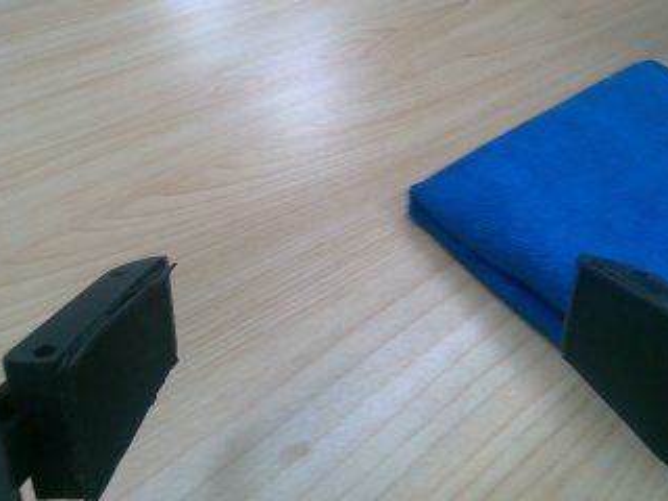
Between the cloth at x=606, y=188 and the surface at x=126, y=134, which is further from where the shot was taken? surface at x=126, y=134
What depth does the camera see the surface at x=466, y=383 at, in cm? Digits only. 15.2
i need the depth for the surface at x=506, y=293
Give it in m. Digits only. 0.167
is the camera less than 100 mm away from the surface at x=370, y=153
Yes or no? No
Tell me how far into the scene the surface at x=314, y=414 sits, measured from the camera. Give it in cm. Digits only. 14.3
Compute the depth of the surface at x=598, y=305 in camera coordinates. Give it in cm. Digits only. 8.8
